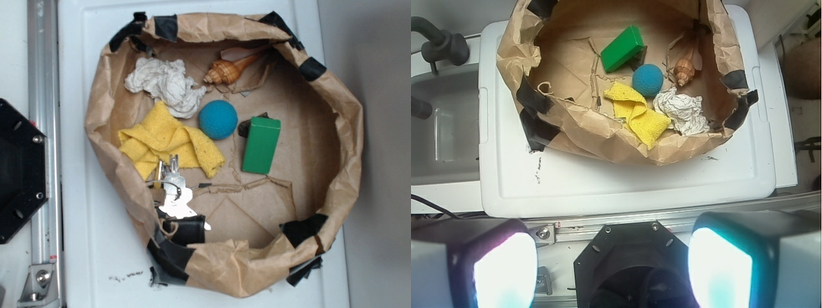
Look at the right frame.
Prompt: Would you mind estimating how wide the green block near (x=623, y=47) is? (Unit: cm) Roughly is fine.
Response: Maybe 3 cm.

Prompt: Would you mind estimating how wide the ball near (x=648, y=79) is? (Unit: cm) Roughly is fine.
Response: Maybe 4 cm.

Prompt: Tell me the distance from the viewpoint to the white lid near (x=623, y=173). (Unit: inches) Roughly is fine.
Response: I'd say 11 in.

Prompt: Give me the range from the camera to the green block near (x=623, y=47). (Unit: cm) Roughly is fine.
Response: Approximately 27 cm.

